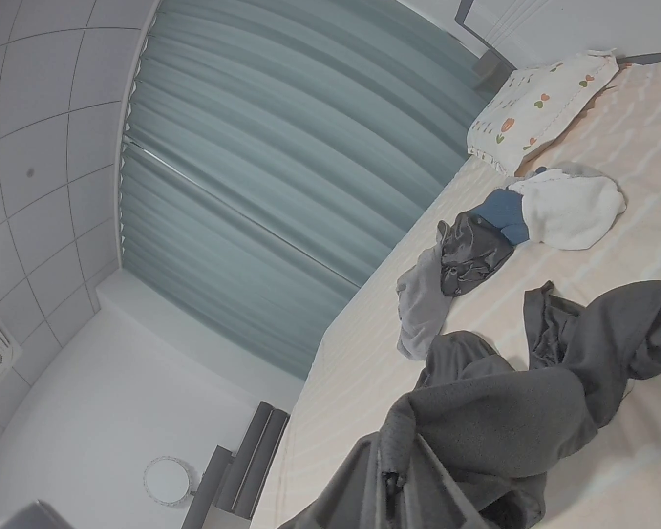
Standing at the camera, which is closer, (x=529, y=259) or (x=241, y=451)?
(x=529, y=259)

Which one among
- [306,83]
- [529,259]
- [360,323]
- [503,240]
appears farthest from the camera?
[306,83]

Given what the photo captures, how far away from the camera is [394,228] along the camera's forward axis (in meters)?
1.680

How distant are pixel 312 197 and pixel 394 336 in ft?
4.236

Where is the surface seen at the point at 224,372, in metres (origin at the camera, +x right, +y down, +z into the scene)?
(-1.219, 1.152, 2.613)

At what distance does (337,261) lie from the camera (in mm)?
1947

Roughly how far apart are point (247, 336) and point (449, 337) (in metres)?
2.726

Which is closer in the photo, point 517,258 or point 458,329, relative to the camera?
point 517,258

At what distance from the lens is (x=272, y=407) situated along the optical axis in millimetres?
2559

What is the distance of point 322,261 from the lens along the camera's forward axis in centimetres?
198.1

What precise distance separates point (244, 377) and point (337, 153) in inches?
96.88

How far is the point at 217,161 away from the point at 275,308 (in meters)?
1.345

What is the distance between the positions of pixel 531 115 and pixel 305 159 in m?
1.375

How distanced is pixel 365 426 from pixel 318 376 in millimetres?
782

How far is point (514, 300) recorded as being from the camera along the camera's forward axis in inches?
12.90

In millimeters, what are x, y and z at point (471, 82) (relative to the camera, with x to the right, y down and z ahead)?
(717, -1048, 1124)

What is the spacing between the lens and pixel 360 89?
133.2 centimetres

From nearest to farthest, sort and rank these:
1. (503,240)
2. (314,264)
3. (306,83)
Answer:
(503,240) → (306,83) → (314,264)

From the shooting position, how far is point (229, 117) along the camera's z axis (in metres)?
1.626

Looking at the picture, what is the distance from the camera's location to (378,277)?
132.6 cm

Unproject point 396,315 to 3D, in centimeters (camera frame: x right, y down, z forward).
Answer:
(20.6, 15.9, 76.5)

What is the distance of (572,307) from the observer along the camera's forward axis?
0.211m

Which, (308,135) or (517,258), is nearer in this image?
(517,258)
